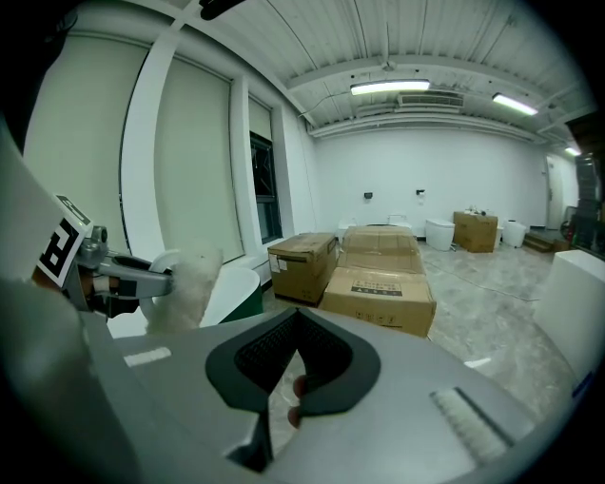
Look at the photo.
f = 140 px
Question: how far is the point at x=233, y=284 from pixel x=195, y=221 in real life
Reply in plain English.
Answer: The segment joining pixel x=195, y=221 and the point at x=233, y=284 has a length of 608 mm.

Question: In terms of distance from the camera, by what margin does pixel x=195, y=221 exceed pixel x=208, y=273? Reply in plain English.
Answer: Pixel x=195, y=221 is more remote from the camera than pixel x=208, y=273 by 792 mm.

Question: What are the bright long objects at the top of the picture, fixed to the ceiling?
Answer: Ceiling lights

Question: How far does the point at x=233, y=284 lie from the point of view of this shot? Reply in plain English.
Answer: The point at x=233, y=284 has a depth from the camera of 836 mm.

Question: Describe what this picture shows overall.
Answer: A wide fisheye view looks across a bright room with white walls, a pale marbled floor and ceiling lights. Several cardboard boxes and white objects stand around the room, and there are tall windows with pale blinds along the left. A gripper with dark jaws fills the bottom of the view.

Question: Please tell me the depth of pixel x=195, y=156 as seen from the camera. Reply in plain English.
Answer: Pixel x=195, y=156 appears at a camera distance of 891 mm.

